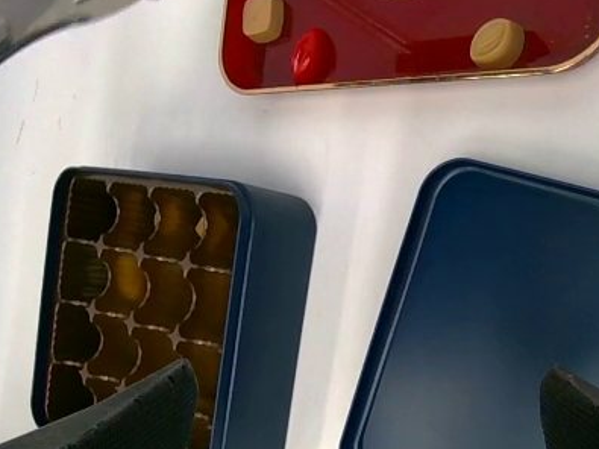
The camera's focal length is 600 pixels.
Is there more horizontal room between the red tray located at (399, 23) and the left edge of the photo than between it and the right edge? yes
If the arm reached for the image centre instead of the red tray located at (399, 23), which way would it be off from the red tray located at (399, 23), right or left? left
